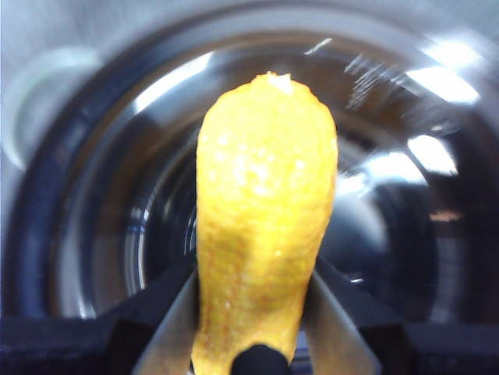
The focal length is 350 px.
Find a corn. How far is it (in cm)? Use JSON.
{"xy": [265, 226], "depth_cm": 8.8}
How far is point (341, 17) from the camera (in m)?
0.177
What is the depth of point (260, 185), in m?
0.085
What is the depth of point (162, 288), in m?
0.090
